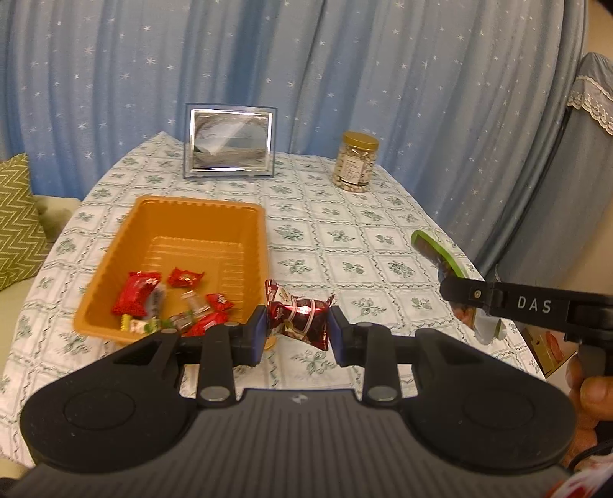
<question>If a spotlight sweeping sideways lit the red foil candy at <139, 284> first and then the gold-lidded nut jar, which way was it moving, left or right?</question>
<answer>right</answer>
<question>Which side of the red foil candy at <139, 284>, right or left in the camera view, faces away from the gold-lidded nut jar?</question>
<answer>left</answer>
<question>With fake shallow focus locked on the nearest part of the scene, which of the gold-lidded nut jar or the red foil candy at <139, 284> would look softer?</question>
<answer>the gold-lidded nut jar</answer>
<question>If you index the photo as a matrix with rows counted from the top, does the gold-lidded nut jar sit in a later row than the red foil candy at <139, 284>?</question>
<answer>no</answer>
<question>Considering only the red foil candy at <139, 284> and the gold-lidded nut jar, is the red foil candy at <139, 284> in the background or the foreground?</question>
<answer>the foreground</answer>
